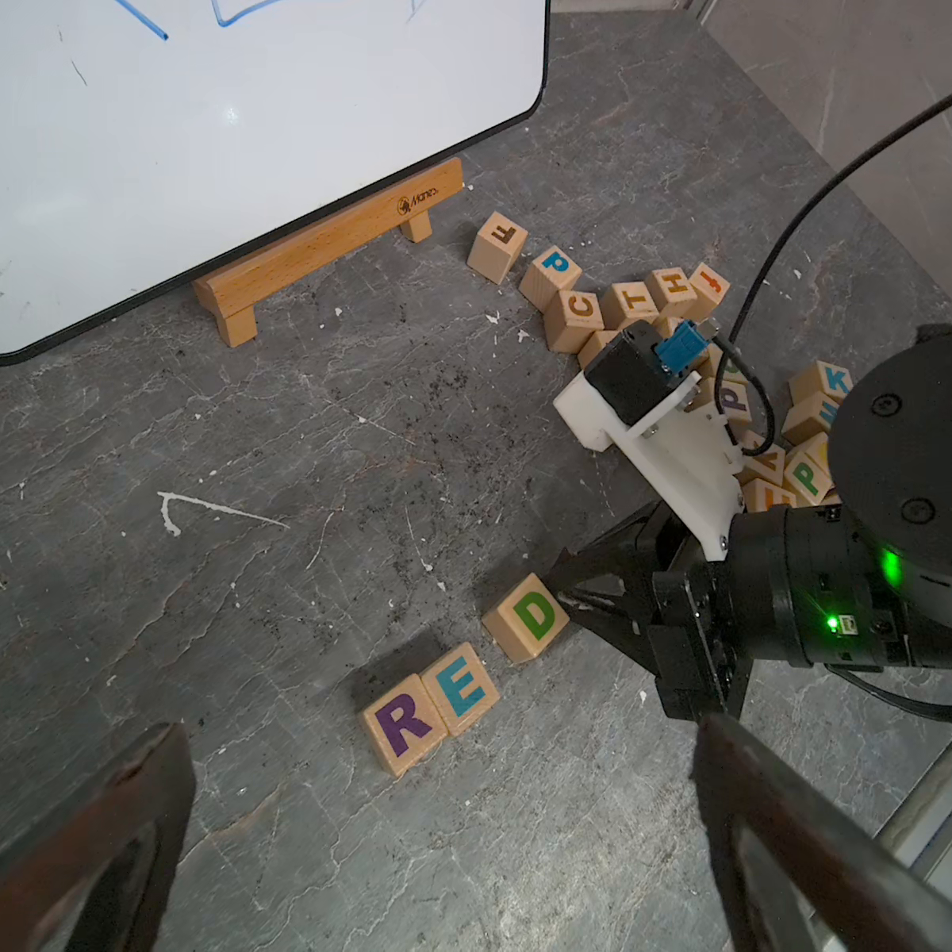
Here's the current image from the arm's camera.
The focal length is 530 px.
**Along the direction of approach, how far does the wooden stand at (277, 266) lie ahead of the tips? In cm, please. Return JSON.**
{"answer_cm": 24.5}

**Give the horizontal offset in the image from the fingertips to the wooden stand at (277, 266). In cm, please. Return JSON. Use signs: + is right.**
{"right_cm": -9.1}

